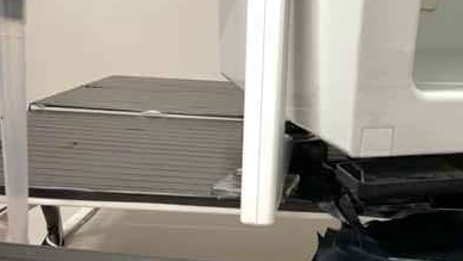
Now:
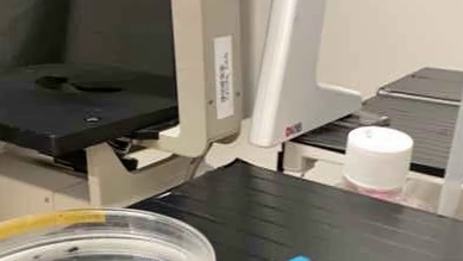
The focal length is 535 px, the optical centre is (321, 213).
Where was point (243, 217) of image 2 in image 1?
out of view
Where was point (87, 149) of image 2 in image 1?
out of view
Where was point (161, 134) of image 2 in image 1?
out of view
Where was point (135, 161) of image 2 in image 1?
out of view
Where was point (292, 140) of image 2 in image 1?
out of view
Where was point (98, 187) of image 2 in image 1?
out of view
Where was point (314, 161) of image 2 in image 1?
out of view
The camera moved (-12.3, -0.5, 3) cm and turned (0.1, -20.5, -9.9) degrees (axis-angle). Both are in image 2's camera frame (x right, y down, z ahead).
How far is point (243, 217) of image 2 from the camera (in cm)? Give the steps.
Match in image 1: out of view, so can't triangulate
Depth: about 26.9 cm
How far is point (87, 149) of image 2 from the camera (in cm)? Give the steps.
Match in image 1: out of view, so can't triangulate
Depth: about 31.7 cm
